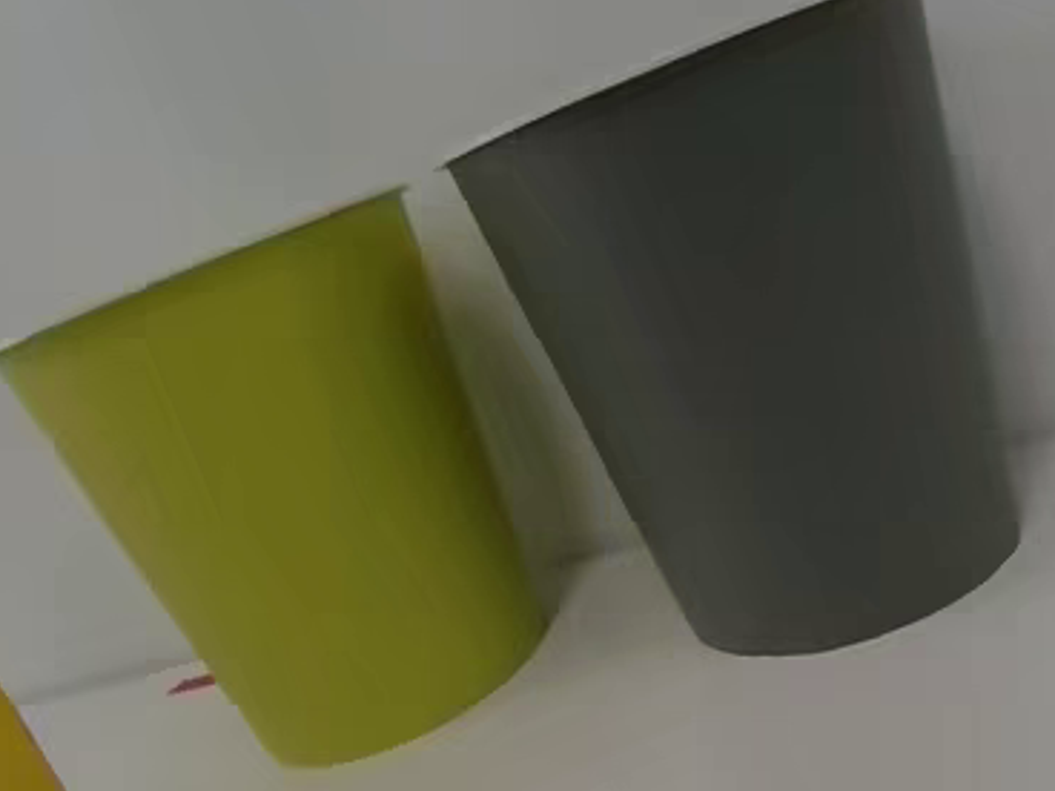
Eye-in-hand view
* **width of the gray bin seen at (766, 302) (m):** 0.163
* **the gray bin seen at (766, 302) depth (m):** 0.397
